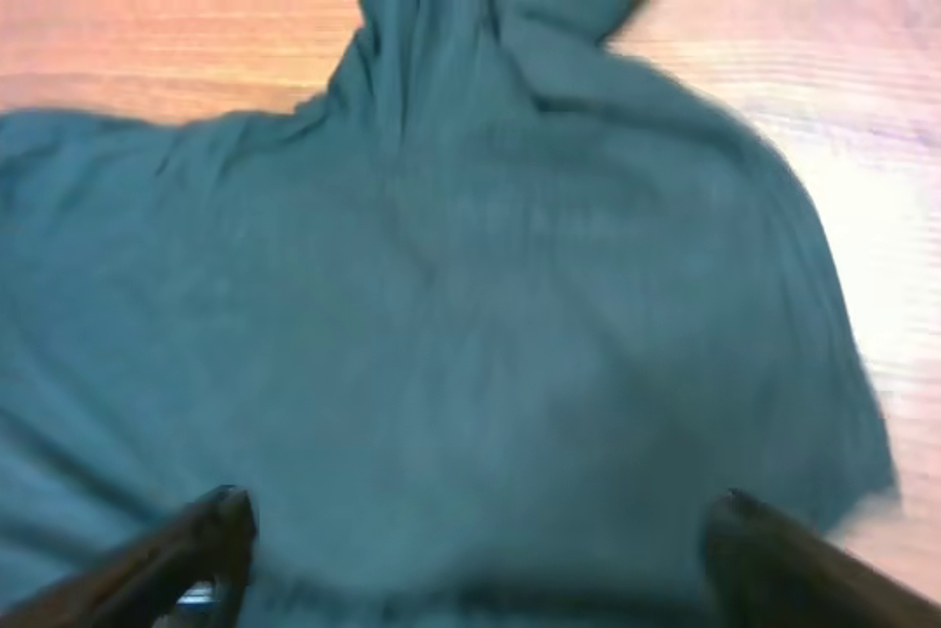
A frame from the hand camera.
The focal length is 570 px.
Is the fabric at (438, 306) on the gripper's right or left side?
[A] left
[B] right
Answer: A
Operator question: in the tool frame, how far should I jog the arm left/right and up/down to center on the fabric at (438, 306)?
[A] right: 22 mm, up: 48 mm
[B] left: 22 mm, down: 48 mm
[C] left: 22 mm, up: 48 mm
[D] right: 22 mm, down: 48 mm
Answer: B
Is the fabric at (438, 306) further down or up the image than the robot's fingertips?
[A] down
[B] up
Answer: B
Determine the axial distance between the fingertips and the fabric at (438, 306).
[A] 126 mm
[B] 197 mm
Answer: B
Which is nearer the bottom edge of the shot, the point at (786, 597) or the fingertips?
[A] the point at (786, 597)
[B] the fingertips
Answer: A
